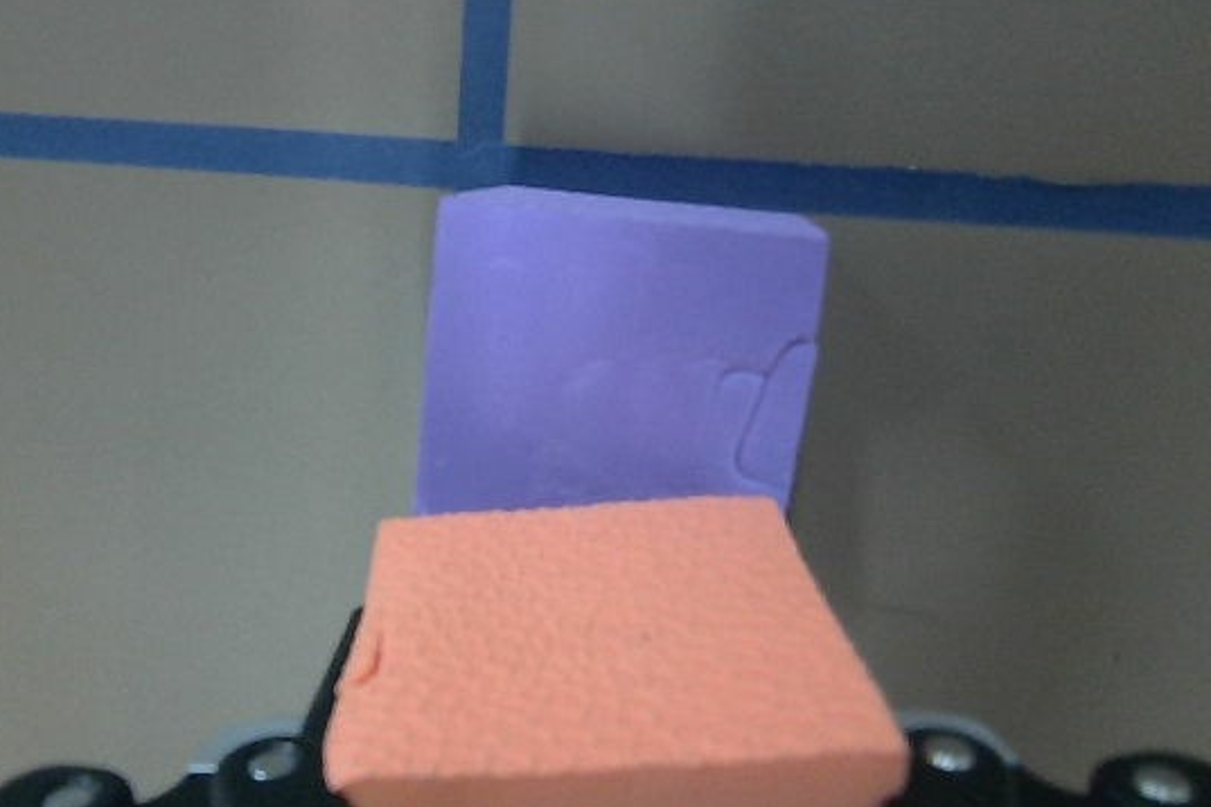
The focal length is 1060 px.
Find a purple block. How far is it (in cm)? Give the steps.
Pixel: (621, 357)
Edges: (427, 346), (811, 376)
Size in the image = √((811 − 427)² + (376 − 346)²) = 385 px
Physical size ≈ 5.9 cm
Distance from the camera = focal length × physical size / size in the image = 1060 × 5.9 / 385 = 16.2 cm
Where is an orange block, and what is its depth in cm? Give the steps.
Pixel: (612, 731)
Edges: (332, 721), (891, 721)
Size in the image = 891 − 332 = 559 px
Physical size ≈ 5.8 cm
Distance from the camera = focal length × physical size / size in the image = 1060 × 5.8 / 559 = 11.0 cm
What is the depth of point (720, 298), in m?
0.157
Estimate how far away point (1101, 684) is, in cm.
21.7
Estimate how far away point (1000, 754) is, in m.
0.109
